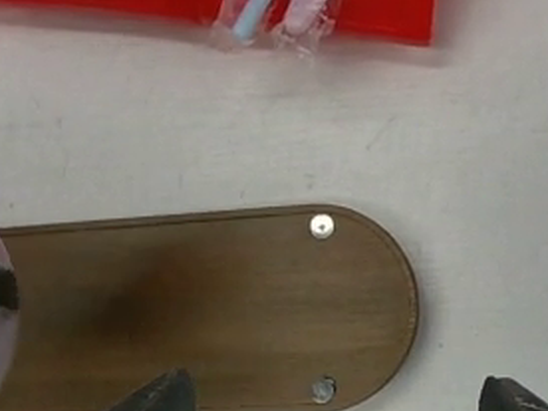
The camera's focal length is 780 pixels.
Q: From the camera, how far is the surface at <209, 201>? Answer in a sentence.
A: Seen from the camera, the surface at <209, 201> lies at a depth of 42.2 centimetres.
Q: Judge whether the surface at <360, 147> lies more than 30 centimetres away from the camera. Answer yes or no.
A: Yes.
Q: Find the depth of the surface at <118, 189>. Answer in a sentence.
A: Looking through the camera, the surface at <118, 189> is about 43.7 centimetres away.
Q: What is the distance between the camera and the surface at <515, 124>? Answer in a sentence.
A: The surface at <515, 124> appears at a camera distance of 39.2 centimetres.
